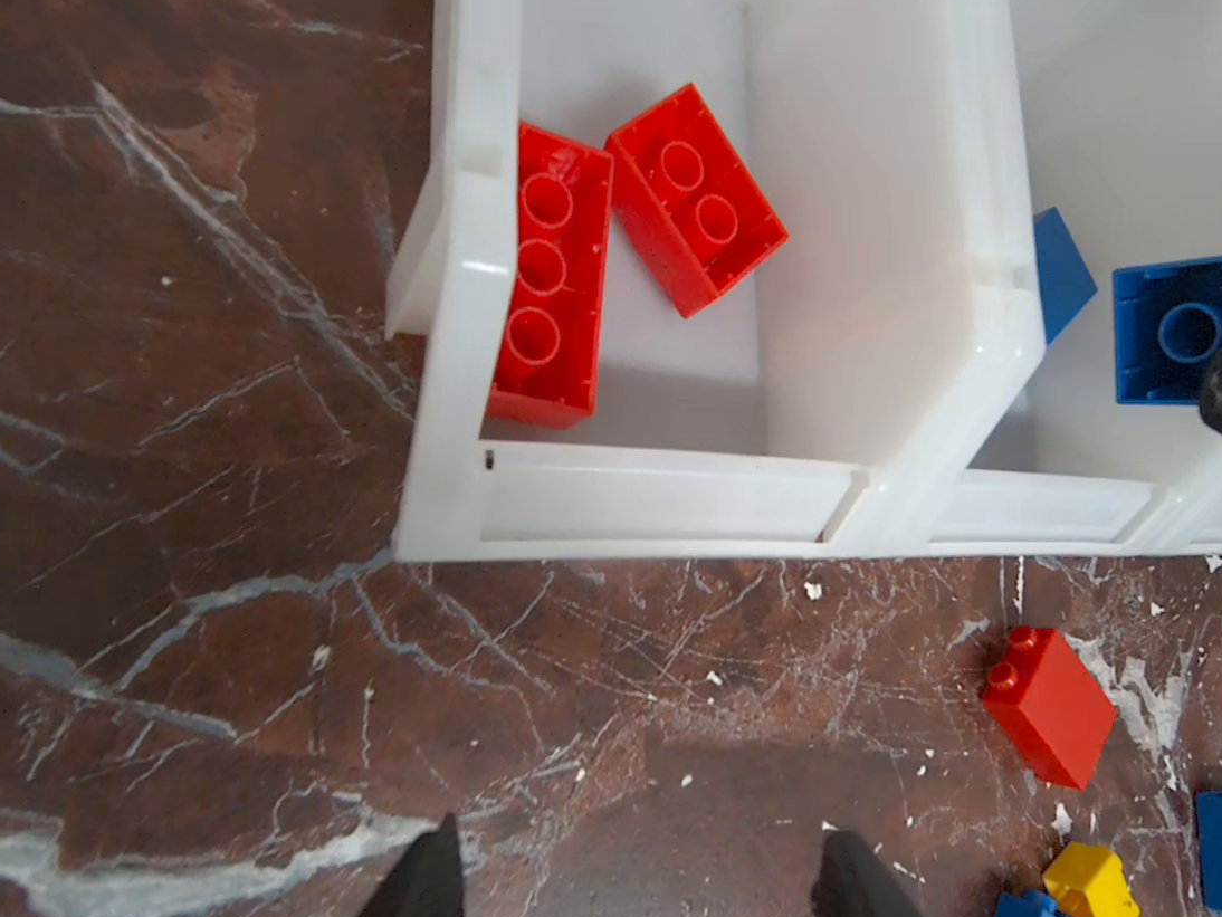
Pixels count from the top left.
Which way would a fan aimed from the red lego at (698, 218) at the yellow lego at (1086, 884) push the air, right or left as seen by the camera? Right.
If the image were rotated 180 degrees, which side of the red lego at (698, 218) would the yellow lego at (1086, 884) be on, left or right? Left.
